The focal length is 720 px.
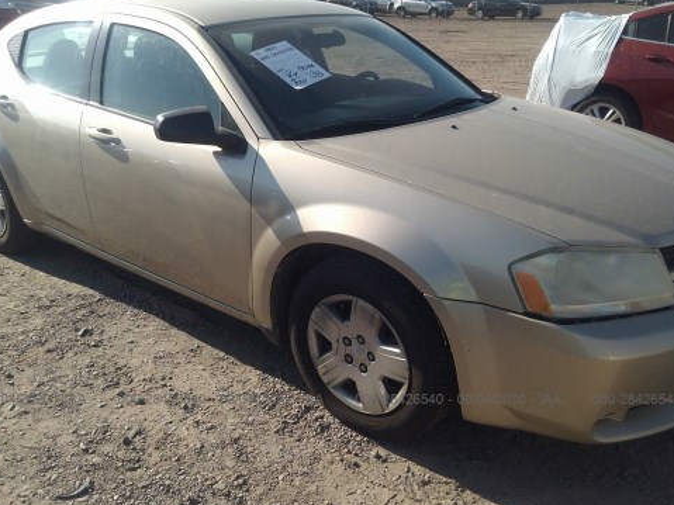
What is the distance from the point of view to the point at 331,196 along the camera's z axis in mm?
2673

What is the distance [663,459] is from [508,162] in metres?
1.27

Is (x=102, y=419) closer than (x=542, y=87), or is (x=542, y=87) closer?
(x=102, y=419)

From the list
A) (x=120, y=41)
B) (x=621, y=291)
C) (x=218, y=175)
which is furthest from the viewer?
(x=120, y=41)

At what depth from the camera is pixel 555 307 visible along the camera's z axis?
229 centimetres

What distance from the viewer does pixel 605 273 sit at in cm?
233

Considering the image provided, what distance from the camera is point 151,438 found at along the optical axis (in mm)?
2920

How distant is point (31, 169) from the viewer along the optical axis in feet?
13.2

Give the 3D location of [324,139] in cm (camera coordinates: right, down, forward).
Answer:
(-5, -46, 294)

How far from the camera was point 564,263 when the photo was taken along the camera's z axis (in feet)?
7.57

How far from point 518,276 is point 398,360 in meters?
0.58

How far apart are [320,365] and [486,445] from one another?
0.73 metres

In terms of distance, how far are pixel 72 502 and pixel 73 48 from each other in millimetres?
2419

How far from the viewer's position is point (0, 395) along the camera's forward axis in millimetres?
3218

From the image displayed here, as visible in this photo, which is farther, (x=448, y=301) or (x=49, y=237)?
(x=49, y=237)

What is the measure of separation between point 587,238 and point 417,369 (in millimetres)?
736

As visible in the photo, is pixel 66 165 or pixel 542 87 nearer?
pixel 66 165

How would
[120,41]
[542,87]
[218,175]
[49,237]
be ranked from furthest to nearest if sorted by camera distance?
[542,87] > [49,237] > [120,41] > [218,175]

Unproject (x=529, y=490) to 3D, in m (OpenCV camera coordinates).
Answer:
(0.70, 0.86, 2.63)

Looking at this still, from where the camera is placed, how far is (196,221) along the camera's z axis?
3.15m

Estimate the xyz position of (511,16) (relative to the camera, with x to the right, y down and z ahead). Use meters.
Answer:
(9.07, -12.29, 37.02)

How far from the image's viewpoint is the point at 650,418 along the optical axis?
8.07ft

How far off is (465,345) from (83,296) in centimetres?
256
